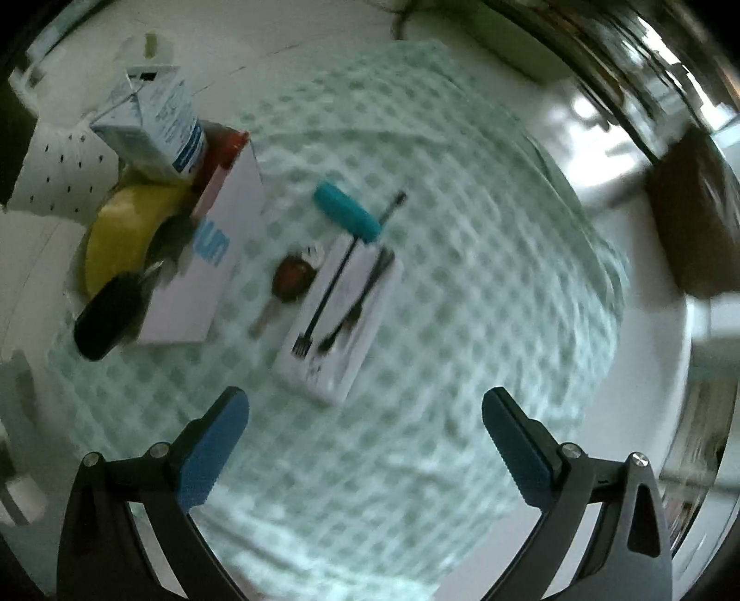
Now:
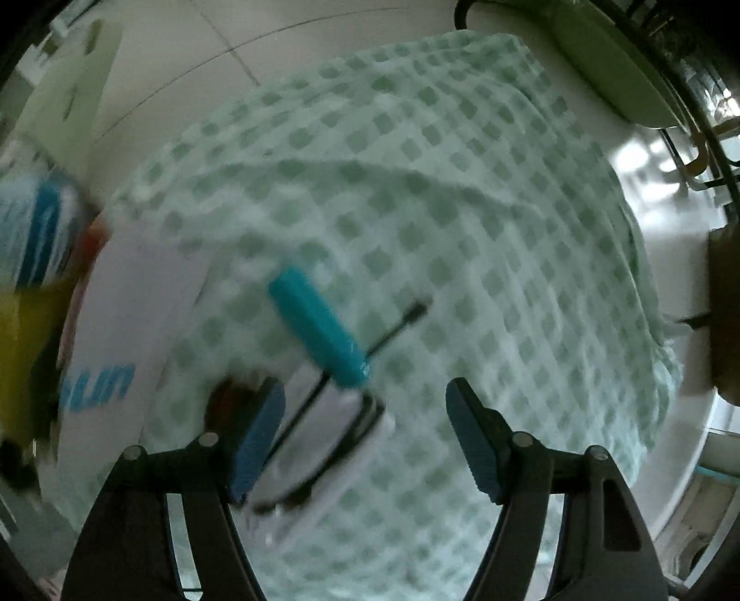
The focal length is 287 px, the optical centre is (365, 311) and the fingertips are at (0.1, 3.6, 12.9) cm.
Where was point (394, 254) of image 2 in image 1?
[381, 175]
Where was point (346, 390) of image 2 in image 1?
[369, 244]
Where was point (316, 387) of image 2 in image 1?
[351, 245]
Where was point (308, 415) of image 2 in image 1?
[348, 262]
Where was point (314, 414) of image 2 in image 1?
[353, 261]
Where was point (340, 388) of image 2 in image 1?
[366, 243]
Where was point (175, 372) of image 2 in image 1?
[246, 262]
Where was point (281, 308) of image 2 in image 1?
[322, 205]
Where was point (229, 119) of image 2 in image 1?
[261, 111]
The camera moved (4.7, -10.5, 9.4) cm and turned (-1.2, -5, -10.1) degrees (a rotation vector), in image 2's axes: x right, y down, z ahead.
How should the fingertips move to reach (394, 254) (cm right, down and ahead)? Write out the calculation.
In image 1: (381, 175)
Lens distortion: too large to triangulate
Depth by eye: about 17.2 cm
Right of the camera = (x - centre x) * depth / focal length = (394 - 365) * 17.2 / 287 = 1.7 cm
Down from the camera = (y - centre y) * depth / focal length = (254 - 311) * 17.2 / 287 = -3.4 cm
Offset = (right, down, depth) - fingertips = (1.7, -3.4, 17.2) - (0.1, 3.6, 12.9) = (1.6, -7.0, 4.3) cm
Between the fingers? no
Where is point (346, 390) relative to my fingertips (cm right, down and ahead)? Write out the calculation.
In image 1: (369, 244)
Lens distortion: small
Without the rotation = (369, 244) rotated by (1.2, 5, 10.1) degrees = (406, 241)
Disparity in y = 241 - 390 = -149 px
Pixels from centre = 241 - 311 = -70 px
Depth = (focal length * move down - pixels from centre * move ahead) / disparity = (287 * (-10.5) - (-70) * 9.4) / (-149) = (-3013.5 - (-658)) / (-149) = -2355.5 / (-149) = 15.8 cm
Right of the camera: about -1.1 cm
Down from the camera: about 4.5 cm
Offset = (right, down, depth) - fingertips = (-1.1, 4.5, 15.8) - (0.1, 3.6, 12.9) = (-1.2, 0.9, 2.9) cm
Between the fingers? no
